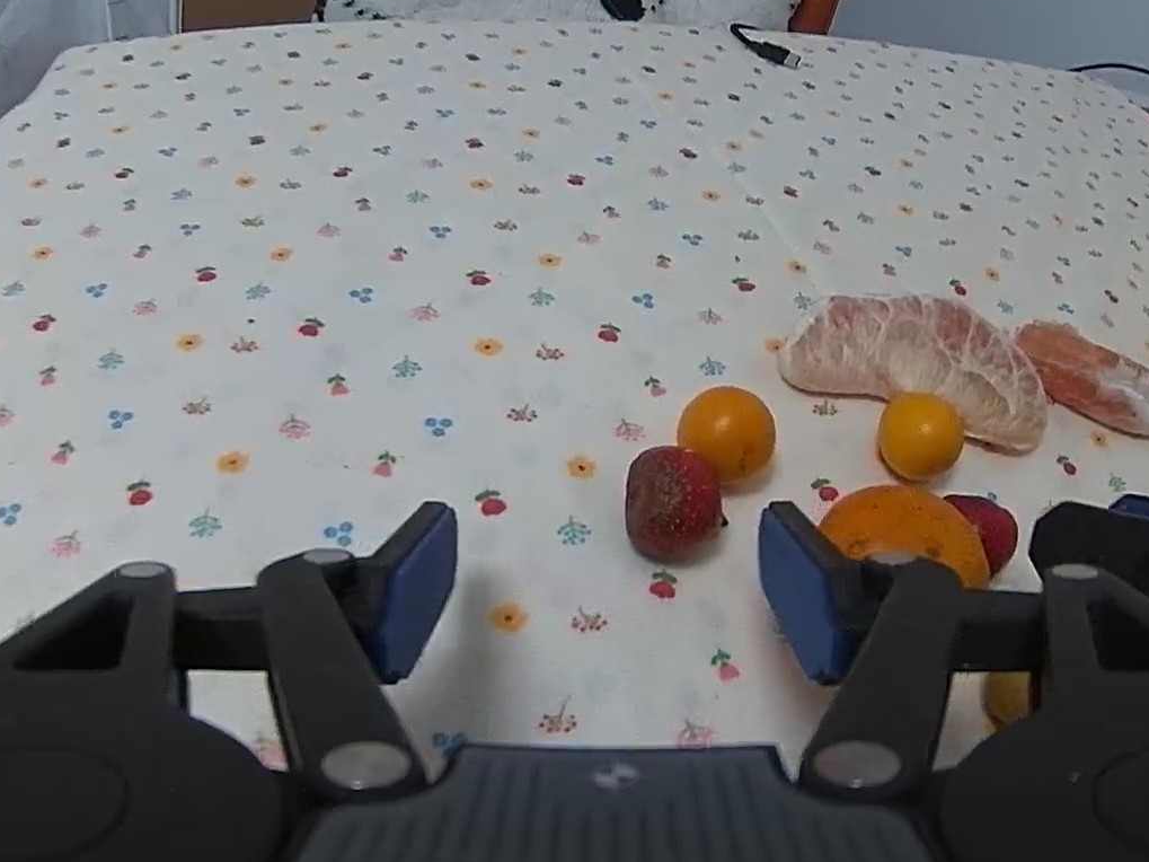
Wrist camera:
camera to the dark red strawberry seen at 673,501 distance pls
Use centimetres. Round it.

18

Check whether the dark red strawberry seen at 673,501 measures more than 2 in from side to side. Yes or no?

No.

